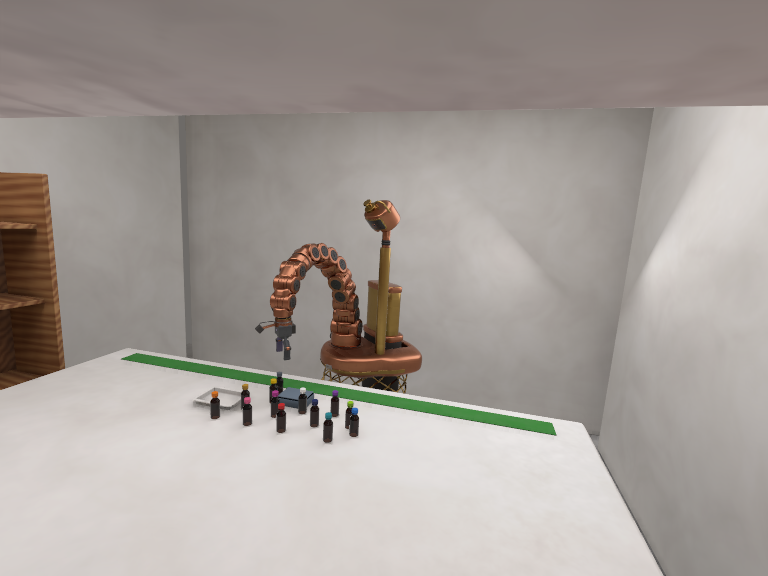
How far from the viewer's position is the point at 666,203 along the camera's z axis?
6.233ft

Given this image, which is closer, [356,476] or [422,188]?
[356,476]

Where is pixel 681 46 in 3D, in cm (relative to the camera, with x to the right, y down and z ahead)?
(6.2, -5.0, 7.8)

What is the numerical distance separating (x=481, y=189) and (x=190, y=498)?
2395 millimetres

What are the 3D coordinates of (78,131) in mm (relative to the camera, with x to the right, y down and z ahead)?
(-1830, -938, 2233)

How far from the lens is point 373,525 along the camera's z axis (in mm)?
892

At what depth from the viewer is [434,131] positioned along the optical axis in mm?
2650

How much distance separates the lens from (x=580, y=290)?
2.567 m

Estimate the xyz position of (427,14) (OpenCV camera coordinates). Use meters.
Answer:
(0.008, -0.052, 0.071)

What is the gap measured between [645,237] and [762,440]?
1253mm

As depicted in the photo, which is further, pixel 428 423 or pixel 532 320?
pixel 532 320

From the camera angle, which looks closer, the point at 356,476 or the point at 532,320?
the point at 356,476

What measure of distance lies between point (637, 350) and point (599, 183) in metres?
1.099

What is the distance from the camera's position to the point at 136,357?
1.818 m

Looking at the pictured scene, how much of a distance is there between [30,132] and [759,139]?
10.796 feet

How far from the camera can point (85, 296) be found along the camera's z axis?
2.367 metres

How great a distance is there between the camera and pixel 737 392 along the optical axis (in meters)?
1.276

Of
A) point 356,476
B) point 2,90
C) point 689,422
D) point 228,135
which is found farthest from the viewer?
point 228,135

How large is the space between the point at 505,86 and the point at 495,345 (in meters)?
2.820

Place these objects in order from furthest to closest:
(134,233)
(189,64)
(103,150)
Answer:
(134,233), (103,150), (189,64)

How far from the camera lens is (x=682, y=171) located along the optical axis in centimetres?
177.5

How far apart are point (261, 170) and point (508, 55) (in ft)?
10.626

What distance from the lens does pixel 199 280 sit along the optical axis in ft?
10.928
